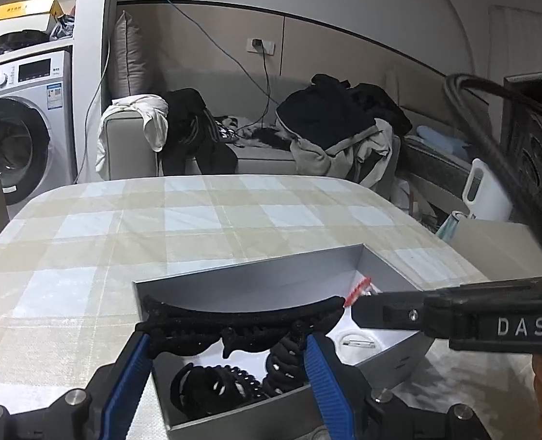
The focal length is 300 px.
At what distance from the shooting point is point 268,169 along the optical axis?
1.18 meters

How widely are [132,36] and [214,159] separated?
2.267 ft

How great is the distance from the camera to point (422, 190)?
73.85 inches

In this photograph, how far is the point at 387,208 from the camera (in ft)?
1.74

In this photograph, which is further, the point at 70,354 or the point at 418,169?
the point at 418,169

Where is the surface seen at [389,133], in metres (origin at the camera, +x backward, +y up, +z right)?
(-1.303, 0.419, 0.565)

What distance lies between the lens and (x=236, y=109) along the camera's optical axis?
148.6 cm

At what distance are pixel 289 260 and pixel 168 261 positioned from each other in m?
0.15

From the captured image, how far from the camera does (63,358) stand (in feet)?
0.51

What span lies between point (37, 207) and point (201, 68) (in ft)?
4.79

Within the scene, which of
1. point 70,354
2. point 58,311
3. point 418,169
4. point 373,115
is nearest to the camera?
point 70,354

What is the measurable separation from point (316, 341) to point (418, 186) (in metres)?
2.08

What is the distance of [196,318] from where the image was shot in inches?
4.37

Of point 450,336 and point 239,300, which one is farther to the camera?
point 239,300

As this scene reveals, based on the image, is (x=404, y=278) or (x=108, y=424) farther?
(x=404, y=278)

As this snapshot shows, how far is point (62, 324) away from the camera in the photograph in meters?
0.18

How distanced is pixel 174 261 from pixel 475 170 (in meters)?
0.96

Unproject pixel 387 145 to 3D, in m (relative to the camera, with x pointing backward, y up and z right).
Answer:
(-1.300, 0.357, 0.550)

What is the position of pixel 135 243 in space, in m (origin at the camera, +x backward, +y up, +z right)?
(-0.312, -0.024, -0.152)

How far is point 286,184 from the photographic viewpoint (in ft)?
1.86

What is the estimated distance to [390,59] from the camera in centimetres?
196.1

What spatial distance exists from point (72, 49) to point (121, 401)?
1326 millimetres

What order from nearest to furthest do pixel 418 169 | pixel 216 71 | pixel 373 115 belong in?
pixel 373 115, pixel 216 71, pixel 418 169
